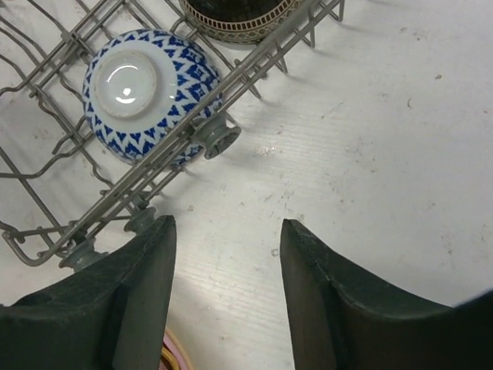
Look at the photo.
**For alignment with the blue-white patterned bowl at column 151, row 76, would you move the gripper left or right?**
left

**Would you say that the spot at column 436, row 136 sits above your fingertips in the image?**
yes

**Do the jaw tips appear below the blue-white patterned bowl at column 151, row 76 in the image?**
yes

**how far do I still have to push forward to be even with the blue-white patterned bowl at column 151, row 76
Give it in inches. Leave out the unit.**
6.0

